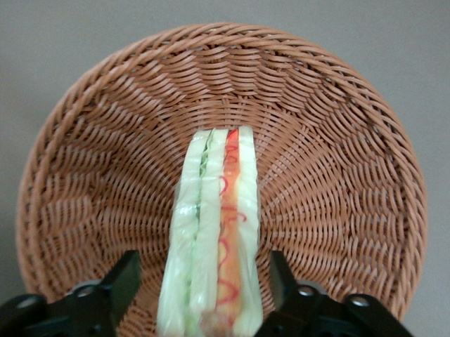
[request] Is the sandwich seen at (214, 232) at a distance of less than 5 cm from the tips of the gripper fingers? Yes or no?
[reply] Yes.
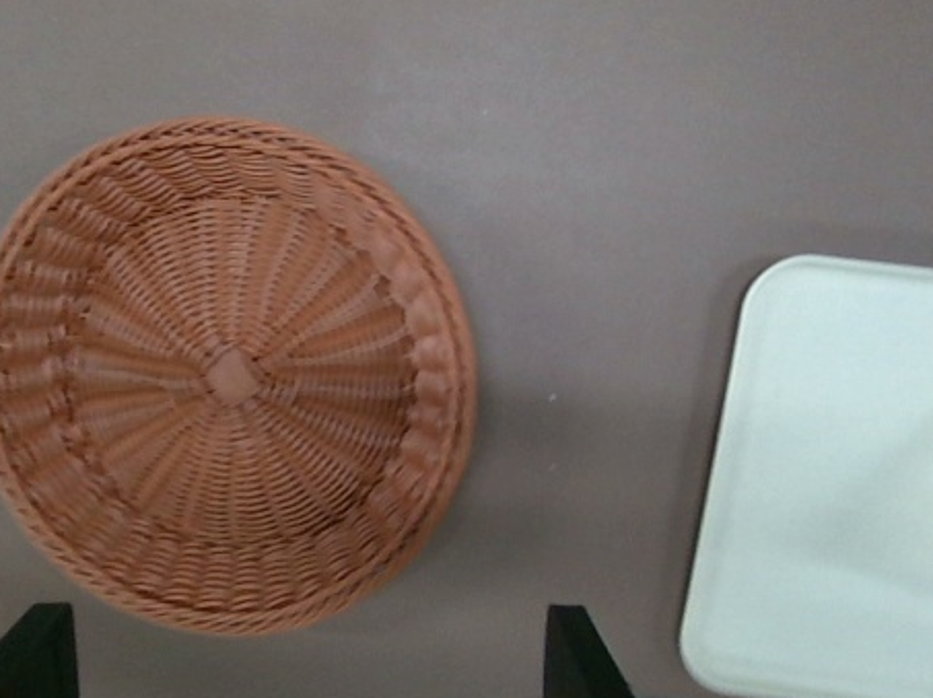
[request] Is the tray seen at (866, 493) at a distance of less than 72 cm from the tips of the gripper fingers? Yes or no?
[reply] Yes.
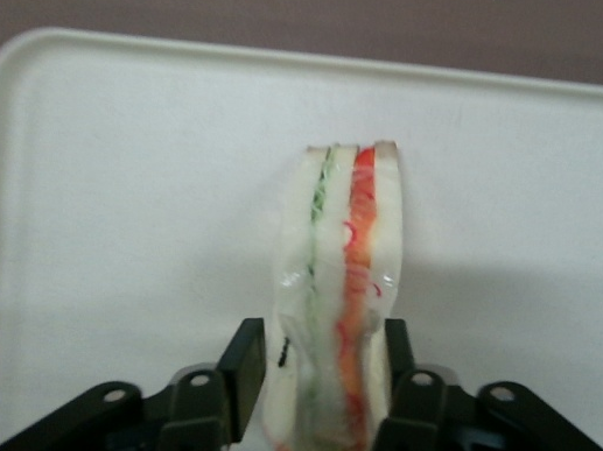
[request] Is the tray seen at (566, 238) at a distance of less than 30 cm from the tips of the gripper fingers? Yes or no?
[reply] Yes.
